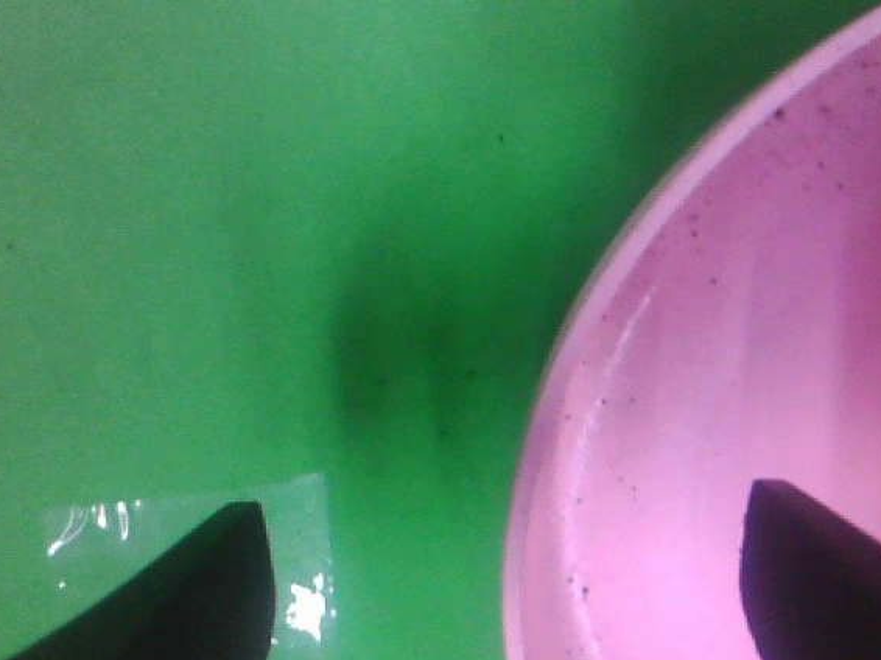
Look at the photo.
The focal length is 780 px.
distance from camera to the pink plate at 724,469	6 inches.
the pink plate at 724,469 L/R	Right.
